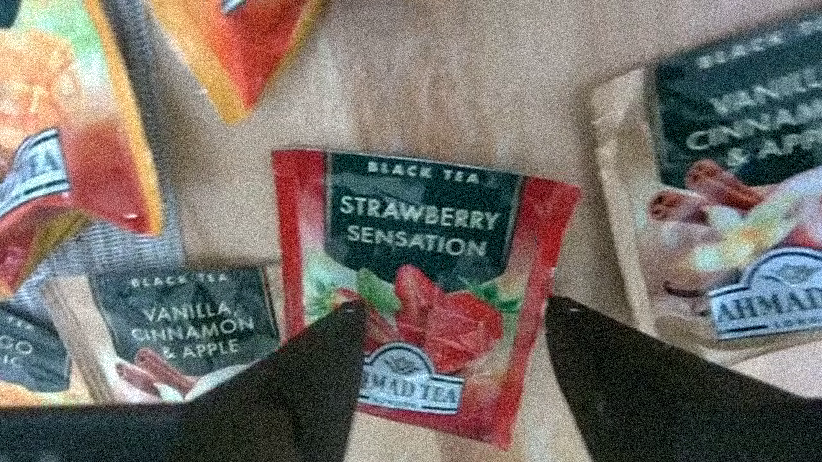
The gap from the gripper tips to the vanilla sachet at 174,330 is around 6.9 cm.
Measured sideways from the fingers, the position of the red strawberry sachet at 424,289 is 0.8 cm to the left.
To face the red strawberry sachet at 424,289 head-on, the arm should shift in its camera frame up.
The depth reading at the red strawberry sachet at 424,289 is 9.2 cm.
